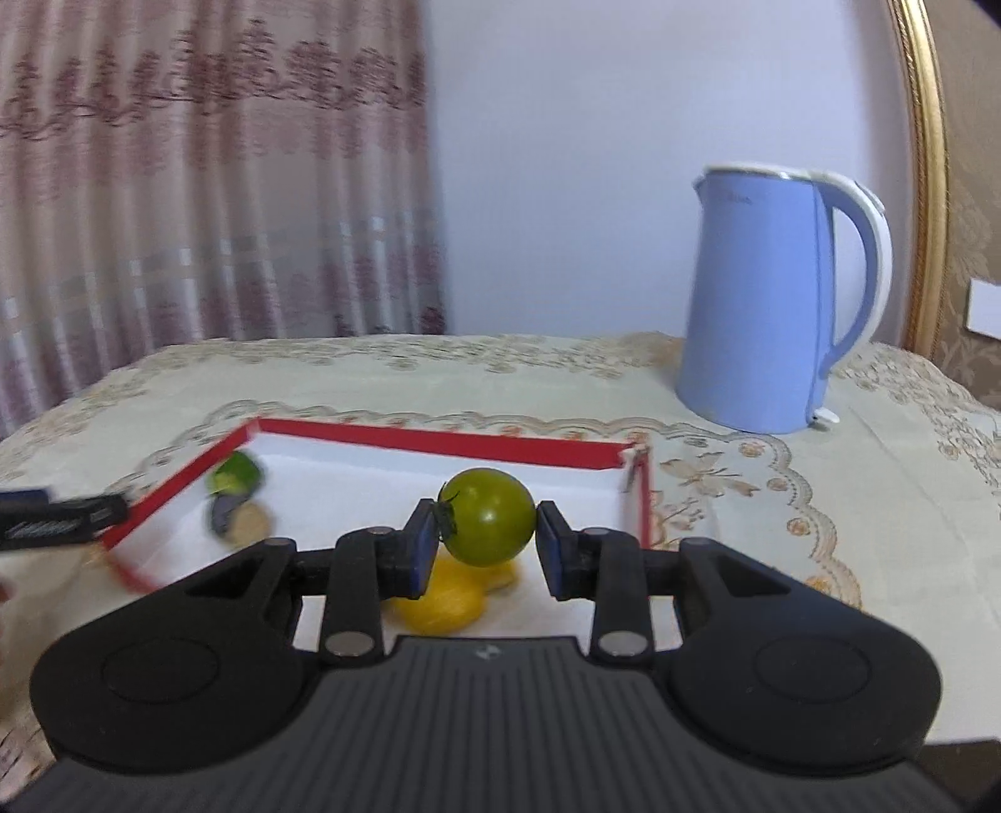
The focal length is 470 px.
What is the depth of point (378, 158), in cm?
116.5
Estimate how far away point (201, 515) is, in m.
0.294
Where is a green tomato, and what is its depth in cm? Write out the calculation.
Pixel: (485, 509)
Endpoints: (482, 467), (492, 564)
Size in the image = √((492 - 482)² + (564 - 467)²) = 98 px
True size ≈ 2.9 cm
Distance from the camera = focal length × true size / size in the image = 470 × 2.9 / 98 = 13.9 cm
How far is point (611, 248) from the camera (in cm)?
108.3
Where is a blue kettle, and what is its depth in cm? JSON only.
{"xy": [759, 357], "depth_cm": 34.8}
